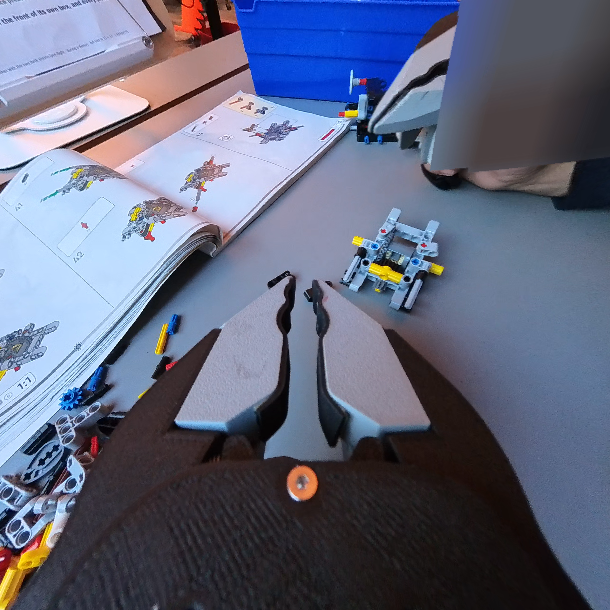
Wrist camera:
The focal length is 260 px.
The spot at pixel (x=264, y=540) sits 4.3 cm from the camera.
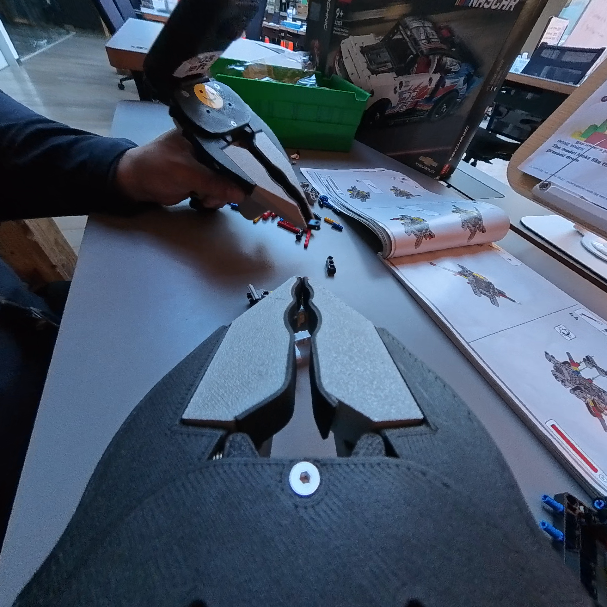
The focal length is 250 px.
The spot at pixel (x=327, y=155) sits 52.6 cm from the camera.
